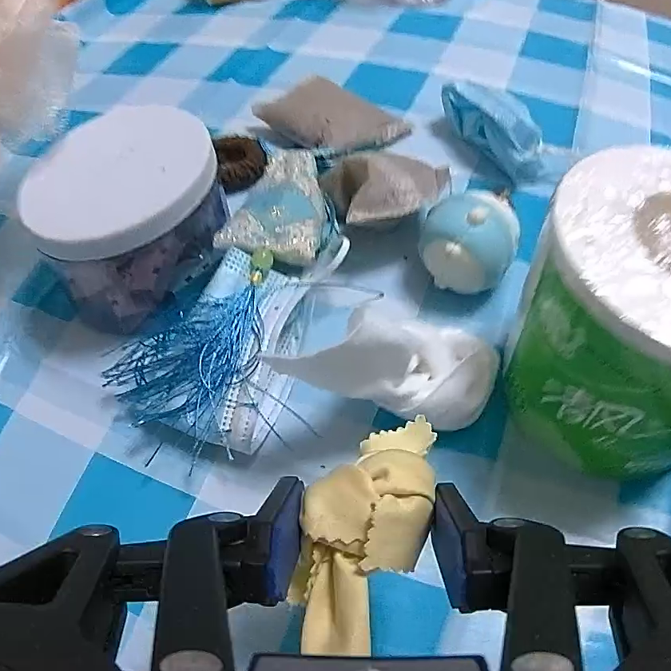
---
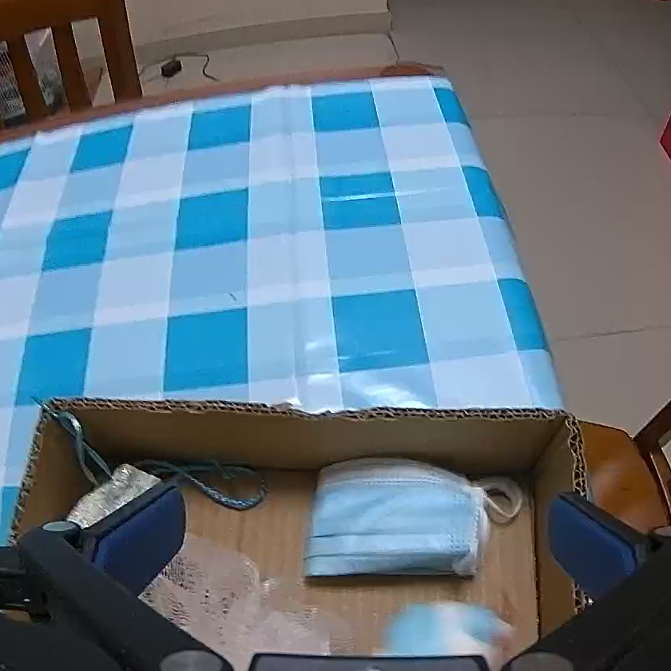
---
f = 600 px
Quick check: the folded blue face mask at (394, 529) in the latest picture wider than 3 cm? yes
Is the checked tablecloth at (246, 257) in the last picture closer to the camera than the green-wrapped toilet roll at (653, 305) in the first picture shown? no
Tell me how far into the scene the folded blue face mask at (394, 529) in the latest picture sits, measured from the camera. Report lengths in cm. 26 cm
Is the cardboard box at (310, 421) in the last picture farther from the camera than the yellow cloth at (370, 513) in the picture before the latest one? yes
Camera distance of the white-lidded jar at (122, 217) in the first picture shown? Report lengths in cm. 22 cm
